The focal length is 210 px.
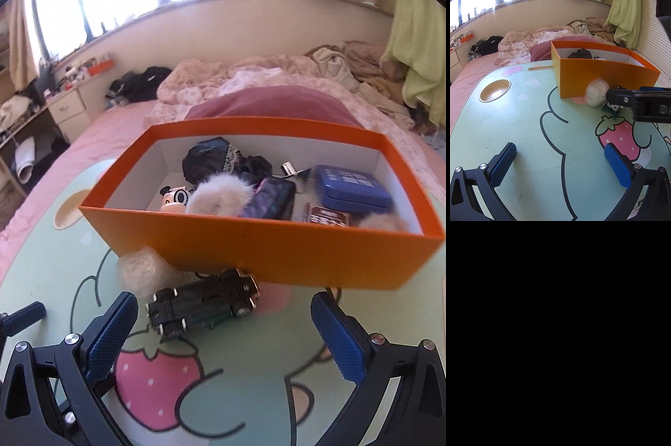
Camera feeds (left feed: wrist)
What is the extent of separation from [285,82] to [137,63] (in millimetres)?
1033

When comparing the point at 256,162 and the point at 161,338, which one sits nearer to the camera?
the point at 161,338

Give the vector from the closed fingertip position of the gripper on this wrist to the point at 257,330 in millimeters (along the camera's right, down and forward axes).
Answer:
(21, 30, 2)

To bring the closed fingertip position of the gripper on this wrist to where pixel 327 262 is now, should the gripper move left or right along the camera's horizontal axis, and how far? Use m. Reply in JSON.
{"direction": "right", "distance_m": 0.061}

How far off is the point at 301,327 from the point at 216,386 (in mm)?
70

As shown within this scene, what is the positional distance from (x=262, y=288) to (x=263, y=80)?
51.0 centimetres

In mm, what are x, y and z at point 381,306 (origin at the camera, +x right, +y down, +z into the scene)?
(123, 63, 121)

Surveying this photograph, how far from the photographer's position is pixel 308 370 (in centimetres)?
10.5

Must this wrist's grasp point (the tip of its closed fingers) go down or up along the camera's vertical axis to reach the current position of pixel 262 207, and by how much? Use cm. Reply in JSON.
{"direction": "up", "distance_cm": 5.3}

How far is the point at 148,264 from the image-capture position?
0.132 meters

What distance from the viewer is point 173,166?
24.6 cm

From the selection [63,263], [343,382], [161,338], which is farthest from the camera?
[63,263]

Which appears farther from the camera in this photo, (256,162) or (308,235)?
(256,162)

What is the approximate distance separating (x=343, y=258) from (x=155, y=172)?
0.205m

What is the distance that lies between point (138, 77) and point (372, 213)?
1.294 meters

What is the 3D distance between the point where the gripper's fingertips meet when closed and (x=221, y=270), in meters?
0.025

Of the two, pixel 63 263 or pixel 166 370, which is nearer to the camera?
pixel 166 370

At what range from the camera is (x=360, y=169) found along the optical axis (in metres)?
0.185

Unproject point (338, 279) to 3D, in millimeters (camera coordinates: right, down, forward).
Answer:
(82, 40, 130)

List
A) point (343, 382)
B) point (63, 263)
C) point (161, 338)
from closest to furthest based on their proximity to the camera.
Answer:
point (343, 382), point (161, 338), point (63, 263)

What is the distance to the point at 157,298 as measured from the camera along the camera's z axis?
12.7cm

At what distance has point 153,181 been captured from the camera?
0.227 metres

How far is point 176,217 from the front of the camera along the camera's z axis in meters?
0.111

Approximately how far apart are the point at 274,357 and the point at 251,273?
0.062 metres

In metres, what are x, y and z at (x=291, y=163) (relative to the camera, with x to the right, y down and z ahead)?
(0.071, -0.062, 0.206)

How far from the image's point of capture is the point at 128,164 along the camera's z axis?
187 mm

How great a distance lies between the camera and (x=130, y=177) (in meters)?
0.191
